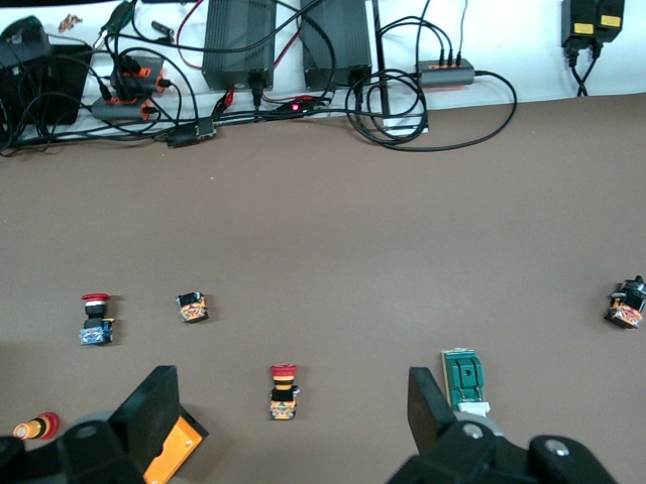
Prompt: Give an estimate of the distance between the surface at (61, 325) and the surface at (351, 21). [millimeters]
Response: 716

Prompt: Could you estimate how far the surface at (351, 21) is from the camera, in millimeters?
Response: 693

Prompt: How far does the orange box at (175, 452) sit from the load switch at (466, 379), in millimeters?
Response: 404

Prompt: Which is at a greater distance from the camera, the surface at (61, 325) or the load switch at (466, 379)?
Response: surface at (61, 325)

Prompt: If I'm looking through this camera, how far away is the orange box at (175, 452), in millimeters?
Response: 514

